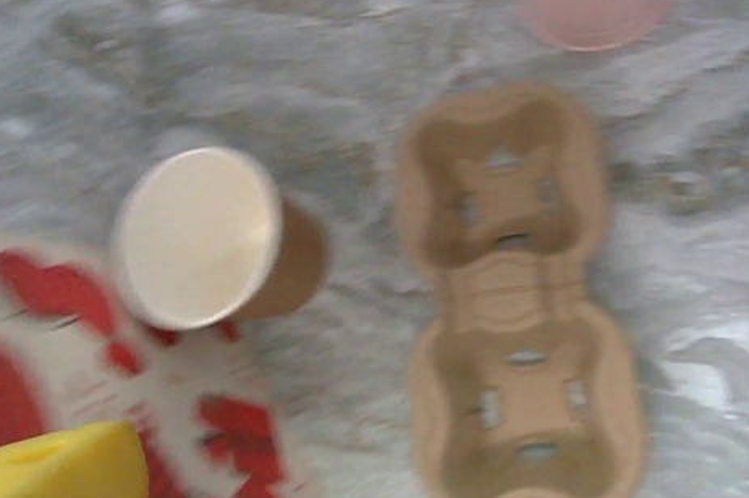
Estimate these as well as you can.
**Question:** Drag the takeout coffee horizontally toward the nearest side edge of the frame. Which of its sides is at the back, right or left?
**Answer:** right

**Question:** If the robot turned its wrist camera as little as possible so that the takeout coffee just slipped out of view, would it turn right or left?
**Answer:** right

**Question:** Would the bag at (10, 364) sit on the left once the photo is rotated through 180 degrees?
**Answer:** no

